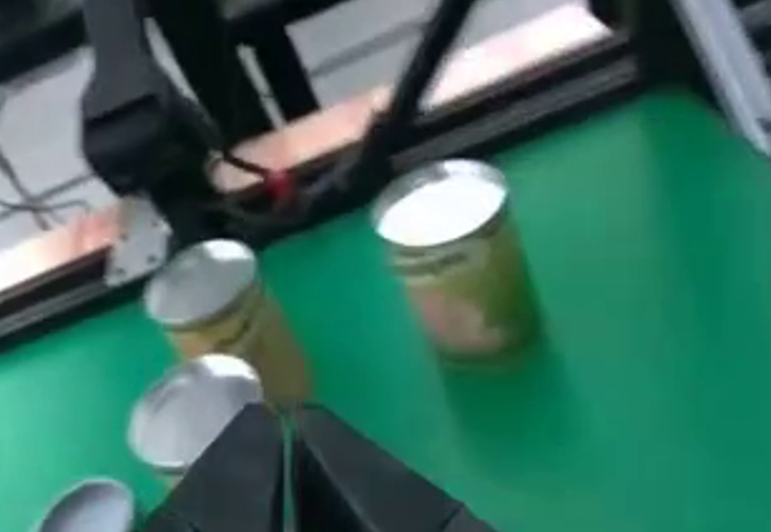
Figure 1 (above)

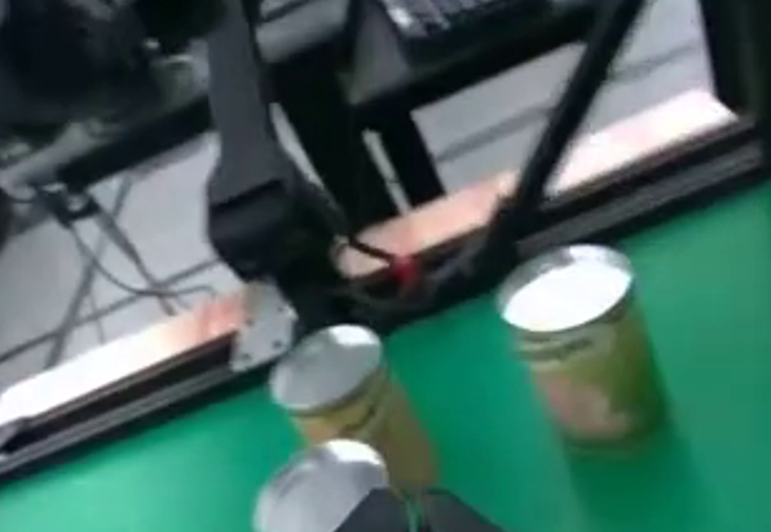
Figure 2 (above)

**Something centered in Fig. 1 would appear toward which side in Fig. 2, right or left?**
right

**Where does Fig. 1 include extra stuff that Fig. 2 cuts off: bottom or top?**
bottom

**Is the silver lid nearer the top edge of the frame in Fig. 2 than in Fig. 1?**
no

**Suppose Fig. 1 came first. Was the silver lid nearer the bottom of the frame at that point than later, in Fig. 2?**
no

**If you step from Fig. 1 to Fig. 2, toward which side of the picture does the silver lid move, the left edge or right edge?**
right edge

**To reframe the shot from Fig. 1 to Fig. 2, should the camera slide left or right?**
left

